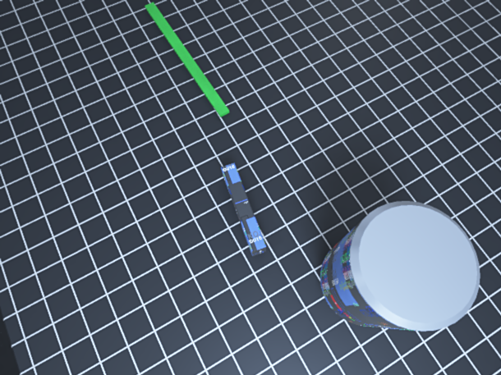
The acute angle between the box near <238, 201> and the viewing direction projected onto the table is 16°.
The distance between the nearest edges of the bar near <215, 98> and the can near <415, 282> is 17.1 cm.
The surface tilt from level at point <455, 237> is 0°.
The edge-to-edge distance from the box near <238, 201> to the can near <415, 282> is 5.0 cm.
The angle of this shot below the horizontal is 69°.
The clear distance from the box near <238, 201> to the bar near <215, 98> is 6.5 cm.
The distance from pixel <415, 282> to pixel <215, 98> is 25.9 cm.
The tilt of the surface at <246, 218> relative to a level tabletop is 0°.
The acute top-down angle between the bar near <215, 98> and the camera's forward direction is 28°.
